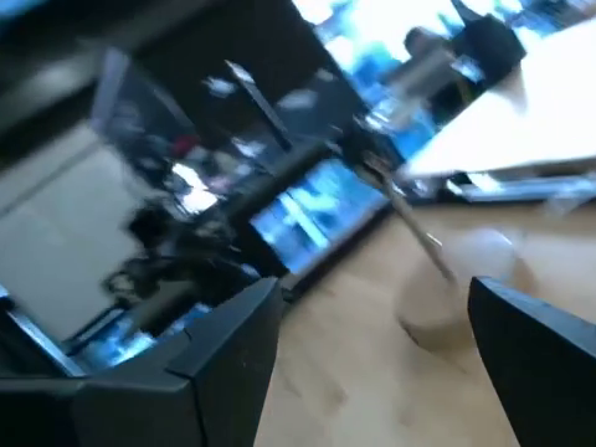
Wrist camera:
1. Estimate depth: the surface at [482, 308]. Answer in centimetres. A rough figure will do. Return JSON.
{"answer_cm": 9}
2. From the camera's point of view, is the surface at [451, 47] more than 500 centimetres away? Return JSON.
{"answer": false}
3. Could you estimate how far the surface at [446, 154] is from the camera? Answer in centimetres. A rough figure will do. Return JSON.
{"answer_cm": 100}
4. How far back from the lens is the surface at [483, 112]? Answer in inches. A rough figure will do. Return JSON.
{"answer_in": 43}
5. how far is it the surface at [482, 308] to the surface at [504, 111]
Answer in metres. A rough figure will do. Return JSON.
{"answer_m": 1.03}
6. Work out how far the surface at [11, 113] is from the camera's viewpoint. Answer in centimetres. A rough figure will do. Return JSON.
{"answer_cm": 282}
